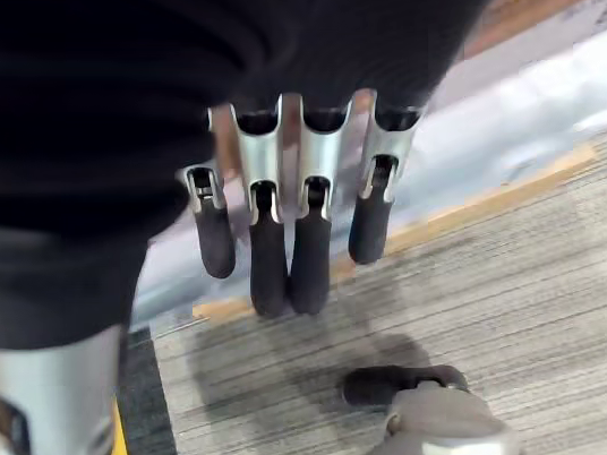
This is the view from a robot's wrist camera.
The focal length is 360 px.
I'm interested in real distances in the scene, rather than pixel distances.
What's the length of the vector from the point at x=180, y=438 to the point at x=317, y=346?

12.6 inches

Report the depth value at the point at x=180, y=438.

25.3 inches

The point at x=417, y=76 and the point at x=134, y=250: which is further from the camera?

the point at x=417, y=76

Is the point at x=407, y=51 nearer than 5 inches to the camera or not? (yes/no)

yes

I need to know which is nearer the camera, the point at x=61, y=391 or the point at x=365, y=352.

the point at x=61, y=391

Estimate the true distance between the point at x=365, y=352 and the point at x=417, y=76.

23.2 inches

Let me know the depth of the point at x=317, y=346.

24.5 inches

